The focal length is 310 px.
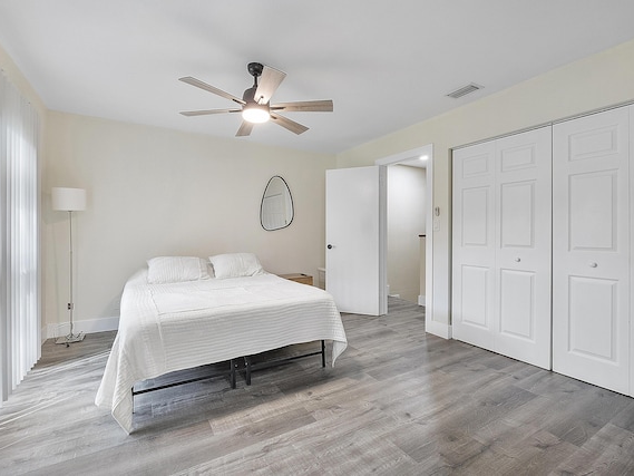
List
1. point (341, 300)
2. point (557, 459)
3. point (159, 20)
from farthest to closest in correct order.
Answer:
point (341, 300), point (159, 20), point (557, 459)

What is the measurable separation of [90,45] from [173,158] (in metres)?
1.86

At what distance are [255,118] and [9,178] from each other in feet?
5.87

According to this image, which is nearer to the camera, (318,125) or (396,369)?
(396,369)

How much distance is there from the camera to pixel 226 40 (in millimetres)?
2128

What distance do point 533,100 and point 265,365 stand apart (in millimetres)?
3214

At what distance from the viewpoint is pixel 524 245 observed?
2809 millimetres

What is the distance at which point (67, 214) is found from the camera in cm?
347

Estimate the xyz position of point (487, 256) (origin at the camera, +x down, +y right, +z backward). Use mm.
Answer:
(192, 1725, -3107)

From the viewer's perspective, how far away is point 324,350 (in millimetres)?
2762

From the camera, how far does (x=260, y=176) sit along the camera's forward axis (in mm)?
4597

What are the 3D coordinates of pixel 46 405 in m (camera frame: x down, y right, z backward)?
(1.15, -1.87, -2.10)

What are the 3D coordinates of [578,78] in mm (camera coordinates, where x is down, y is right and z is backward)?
(-1248, 2051, -2409)

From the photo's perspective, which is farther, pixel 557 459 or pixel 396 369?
pixel 396 369

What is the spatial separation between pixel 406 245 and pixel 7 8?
5.47 m

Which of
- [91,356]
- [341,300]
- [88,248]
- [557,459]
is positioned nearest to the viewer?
[557,459]

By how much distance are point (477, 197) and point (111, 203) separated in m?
4.17

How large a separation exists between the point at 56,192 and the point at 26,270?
958 mm

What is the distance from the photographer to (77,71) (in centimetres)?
255

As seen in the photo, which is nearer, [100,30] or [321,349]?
[100,30]

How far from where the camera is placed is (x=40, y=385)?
2370 mm

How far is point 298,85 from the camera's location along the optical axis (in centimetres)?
276

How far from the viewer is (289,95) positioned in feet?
9.70
